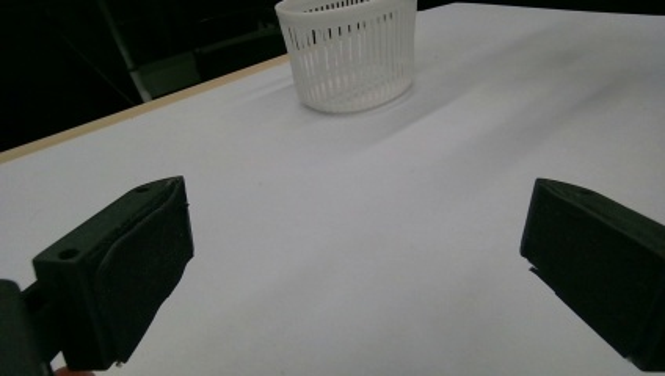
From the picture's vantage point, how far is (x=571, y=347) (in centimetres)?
14.1

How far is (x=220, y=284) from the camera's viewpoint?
0.188 m

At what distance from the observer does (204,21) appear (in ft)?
4.601

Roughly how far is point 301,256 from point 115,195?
0.175 metres

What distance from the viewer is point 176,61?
4.909 ft

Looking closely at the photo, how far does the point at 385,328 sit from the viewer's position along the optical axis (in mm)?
157

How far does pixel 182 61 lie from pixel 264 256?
1.559 metres

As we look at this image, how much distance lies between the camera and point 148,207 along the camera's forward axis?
0.073m

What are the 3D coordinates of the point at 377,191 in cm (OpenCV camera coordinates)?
(3.1, 0.2, 23.7)

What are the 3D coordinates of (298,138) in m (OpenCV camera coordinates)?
(-0.031, -0.045, 0.307)

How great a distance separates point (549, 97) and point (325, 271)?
27.6cm

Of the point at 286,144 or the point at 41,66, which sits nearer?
the point at 286,144

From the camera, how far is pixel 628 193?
20.8 centimetres

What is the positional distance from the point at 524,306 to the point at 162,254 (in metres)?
0.157

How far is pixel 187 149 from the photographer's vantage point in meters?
0.316

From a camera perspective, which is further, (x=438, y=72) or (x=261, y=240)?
(x=438, y=72)

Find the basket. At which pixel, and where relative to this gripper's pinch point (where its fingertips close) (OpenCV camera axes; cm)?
[350,52], offset (0.6, -12.0, 18.4)

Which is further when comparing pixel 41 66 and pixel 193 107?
pixel 41 66
